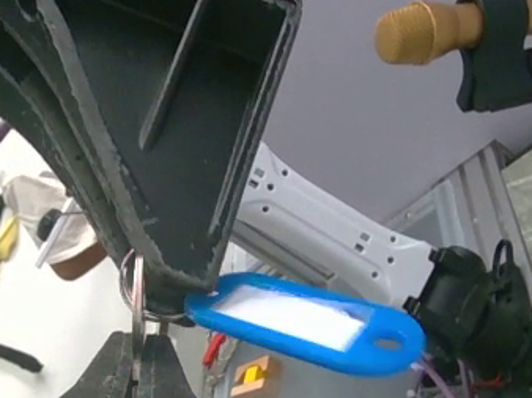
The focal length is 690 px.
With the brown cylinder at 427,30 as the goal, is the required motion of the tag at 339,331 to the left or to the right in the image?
Right
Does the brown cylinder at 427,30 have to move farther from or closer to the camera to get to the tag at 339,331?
Closer
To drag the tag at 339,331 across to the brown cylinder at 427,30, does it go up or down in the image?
Up
